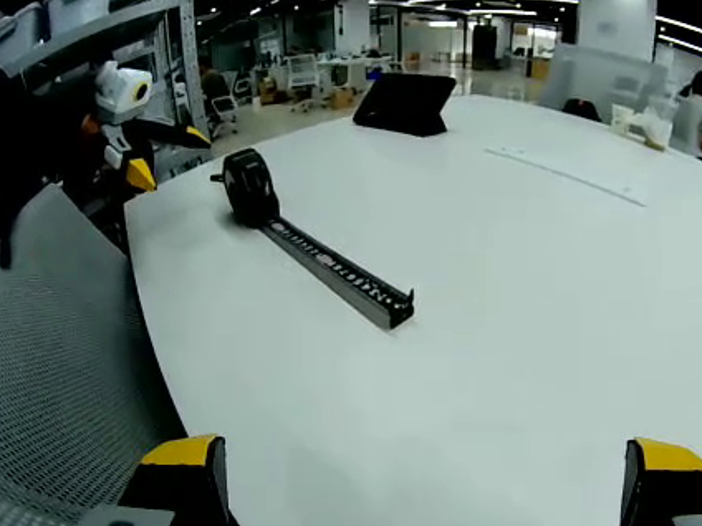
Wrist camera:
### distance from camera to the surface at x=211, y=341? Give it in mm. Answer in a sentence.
I'd estimate 269 mm.

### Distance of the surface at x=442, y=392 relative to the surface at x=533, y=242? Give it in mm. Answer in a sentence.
My estimate is 195 mm.

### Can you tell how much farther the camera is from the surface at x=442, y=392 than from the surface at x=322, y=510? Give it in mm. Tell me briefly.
Around 47 mm, I think.

